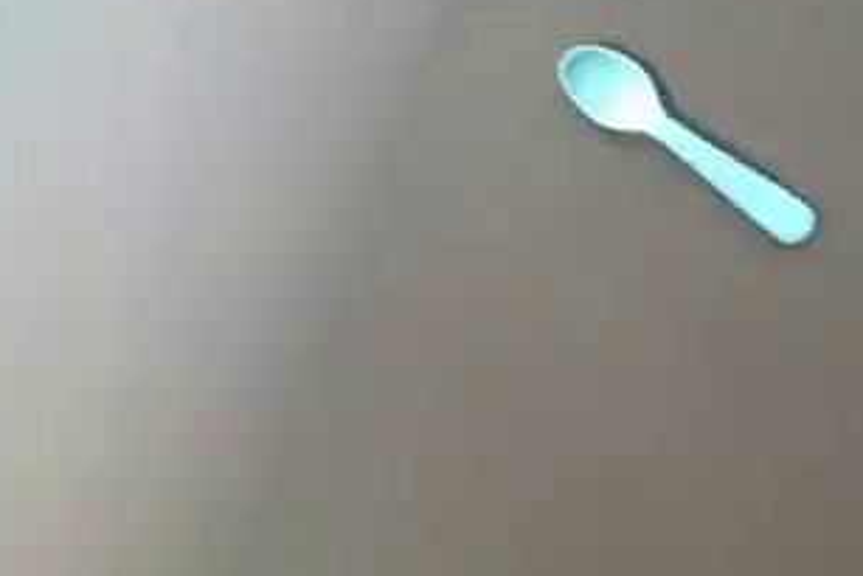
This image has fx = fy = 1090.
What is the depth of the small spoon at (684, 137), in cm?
55.6
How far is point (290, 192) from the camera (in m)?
0.535
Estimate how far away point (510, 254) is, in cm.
55.6
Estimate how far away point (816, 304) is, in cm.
57.9
